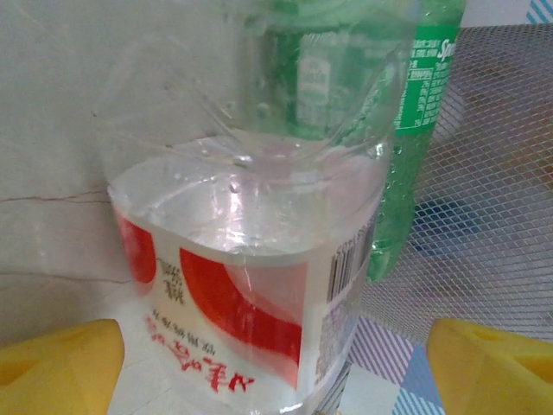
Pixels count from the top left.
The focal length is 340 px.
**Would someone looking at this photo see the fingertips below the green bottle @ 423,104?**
yes

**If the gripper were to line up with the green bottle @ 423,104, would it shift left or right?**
right

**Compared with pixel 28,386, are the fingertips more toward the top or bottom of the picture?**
top

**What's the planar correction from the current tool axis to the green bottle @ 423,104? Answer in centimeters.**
right by 4.6 cm and up by 5.6 cm

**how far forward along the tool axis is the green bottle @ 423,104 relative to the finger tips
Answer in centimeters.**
about 3.9 cm

